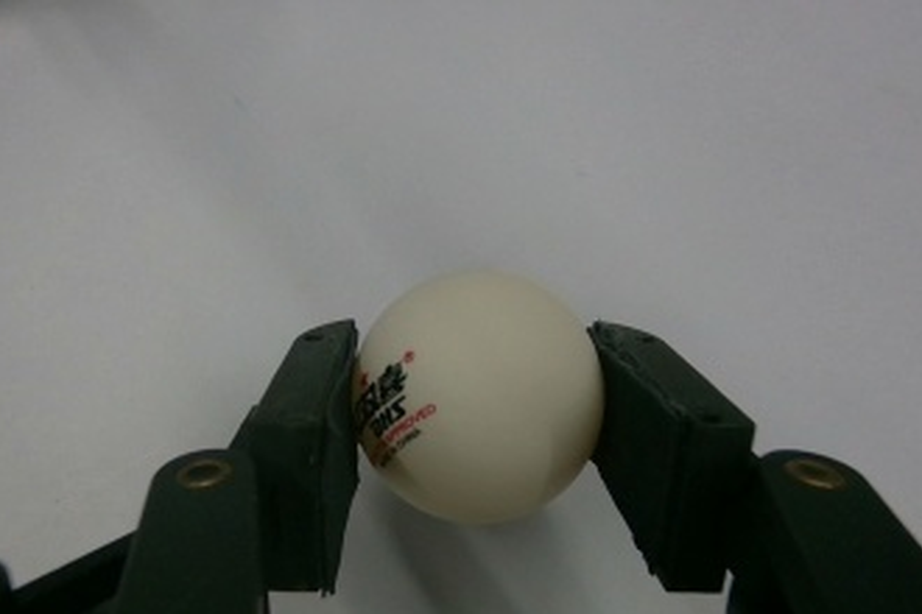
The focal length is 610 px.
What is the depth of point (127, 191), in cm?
14.3
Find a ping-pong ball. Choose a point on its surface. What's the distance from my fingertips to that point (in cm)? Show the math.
Where the fingertips would meet: at (471, 369), depth ≈ 11.2 cm
Ping-pong ball: at (476, 389), depth ≈ 6.9 cm
Ahead = object depth - fingertip depth = 6.9 - 11.2 = -4.3 cm
Right of the fingertips ≈ -0.3 cm
Down from the fingertips ≈ 0.0 cm
Straight-line distance = sqrt(ahead^2 + right^2 + down^2) = sqrt((-4.3)^2 + (-0.3)^2 + 0.0^2) = 4.3 cm
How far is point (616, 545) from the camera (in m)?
0.120
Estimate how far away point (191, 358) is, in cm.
12.8
